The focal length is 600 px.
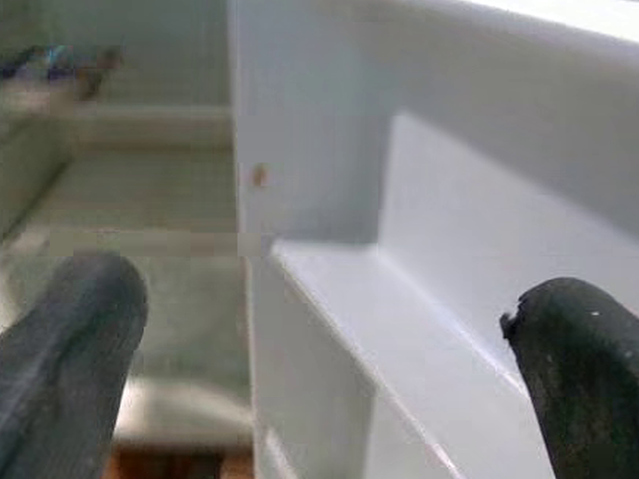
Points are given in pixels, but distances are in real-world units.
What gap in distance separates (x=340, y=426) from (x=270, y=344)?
10.3 cm

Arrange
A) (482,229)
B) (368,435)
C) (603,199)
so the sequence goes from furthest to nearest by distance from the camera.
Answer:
1. (368,435)
2. (482,229)
3. (603,199)

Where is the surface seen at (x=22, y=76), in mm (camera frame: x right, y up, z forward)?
(-300, 164, 577)

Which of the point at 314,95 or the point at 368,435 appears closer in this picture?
the point at 314,95

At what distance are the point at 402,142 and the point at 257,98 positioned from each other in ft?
0.32

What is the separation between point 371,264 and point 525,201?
0.14 meters

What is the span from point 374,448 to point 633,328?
461 millimetres

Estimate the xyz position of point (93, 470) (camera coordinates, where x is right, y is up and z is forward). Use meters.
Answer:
(-0.031, -0.032, 0.077)

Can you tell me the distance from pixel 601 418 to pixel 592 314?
1.5 centimetres

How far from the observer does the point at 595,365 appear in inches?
3.12

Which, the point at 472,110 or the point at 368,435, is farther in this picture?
the point at 368,435

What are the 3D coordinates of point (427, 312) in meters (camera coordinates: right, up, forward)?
(0.064, -0.044, 0.354)

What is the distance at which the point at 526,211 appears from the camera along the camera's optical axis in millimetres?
283

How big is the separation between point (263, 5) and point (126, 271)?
293 millimetres

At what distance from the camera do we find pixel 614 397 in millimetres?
75

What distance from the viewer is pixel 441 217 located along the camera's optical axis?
35.5 centimetres

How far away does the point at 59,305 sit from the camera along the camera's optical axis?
0.08 m

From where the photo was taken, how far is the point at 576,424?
84 mm

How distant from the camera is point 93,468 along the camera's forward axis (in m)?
0.08

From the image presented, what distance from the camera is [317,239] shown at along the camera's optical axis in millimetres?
422

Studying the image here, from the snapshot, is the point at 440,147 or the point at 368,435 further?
the point at 368,435

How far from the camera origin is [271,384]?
0.50m

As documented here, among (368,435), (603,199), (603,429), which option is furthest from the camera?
(368,435)
